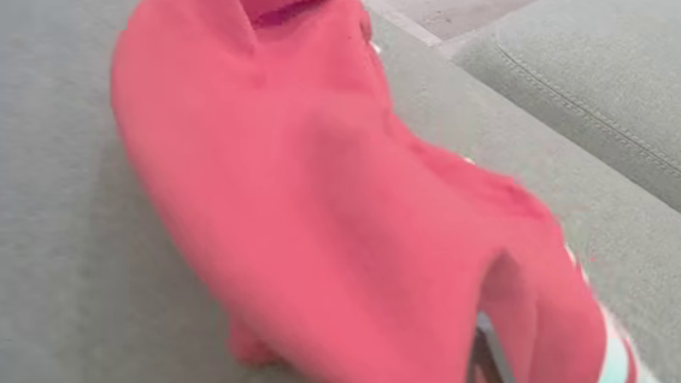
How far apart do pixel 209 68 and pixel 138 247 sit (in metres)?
0.07

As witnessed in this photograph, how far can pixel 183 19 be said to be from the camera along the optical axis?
0.26 metres

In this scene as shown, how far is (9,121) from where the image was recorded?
0.26 meters

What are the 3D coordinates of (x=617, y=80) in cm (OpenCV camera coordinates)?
(24.9, -10.2, 52.3)

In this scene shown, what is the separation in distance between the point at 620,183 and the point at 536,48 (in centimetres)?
23.3

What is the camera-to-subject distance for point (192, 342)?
0.20 m

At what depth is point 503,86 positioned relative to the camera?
545 mm

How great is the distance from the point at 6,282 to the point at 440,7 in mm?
1322

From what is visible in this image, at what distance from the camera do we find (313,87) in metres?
0.25

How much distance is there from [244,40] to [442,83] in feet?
0.51

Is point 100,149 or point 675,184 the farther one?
point 675,184

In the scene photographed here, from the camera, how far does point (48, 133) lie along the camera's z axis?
0.26 m

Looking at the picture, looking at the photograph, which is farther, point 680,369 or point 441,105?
point 441,105

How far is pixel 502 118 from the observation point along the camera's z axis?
0.37m

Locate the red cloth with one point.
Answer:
(316,208)

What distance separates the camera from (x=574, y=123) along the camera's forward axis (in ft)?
1.68

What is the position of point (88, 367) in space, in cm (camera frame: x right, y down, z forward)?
(-7.7, 5.5, 19.1)
